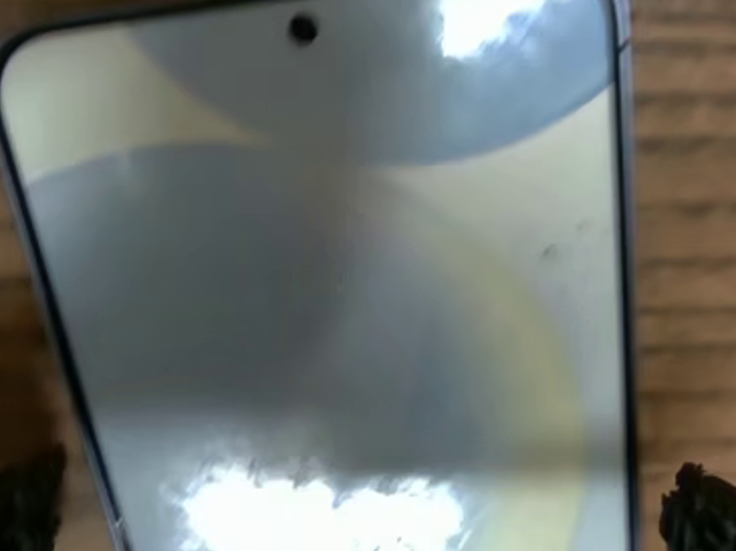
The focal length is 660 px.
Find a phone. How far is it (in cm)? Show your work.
Pixel: (317, 158)
Edges: (40, 295), (629, 285)
Size in the image = √((629 - 40)² + (295 - 285)²) = 589 px
True size ≈ 7.7 cm
Distance = focal length · true size / size in the image = 660 · 7.7 / 589 = 8.6 cm
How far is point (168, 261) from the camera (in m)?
0.082
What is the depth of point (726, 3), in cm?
8.7
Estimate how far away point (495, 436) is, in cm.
9.2
